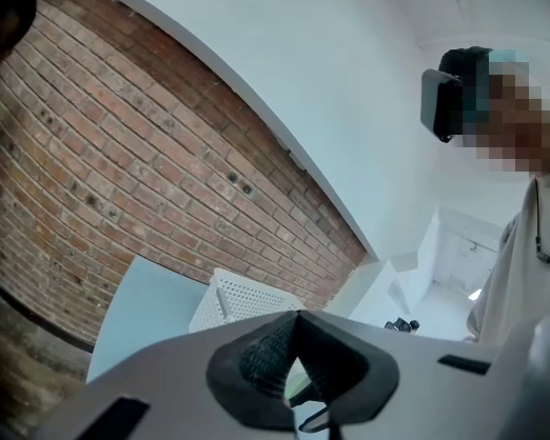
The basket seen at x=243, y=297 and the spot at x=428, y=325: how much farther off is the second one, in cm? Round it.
266
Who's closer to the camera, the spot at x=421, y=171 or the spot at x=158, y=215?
spot at x=158, y=215
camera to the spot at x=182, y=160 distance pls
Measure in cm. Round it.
51
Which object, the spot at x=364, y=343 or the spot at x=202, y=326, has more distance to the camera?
spot at x=202, y=326
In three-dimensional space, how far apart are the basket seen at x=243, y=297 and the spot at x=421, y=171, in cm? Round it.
162
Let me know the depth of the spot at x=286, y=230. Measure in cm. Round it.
77
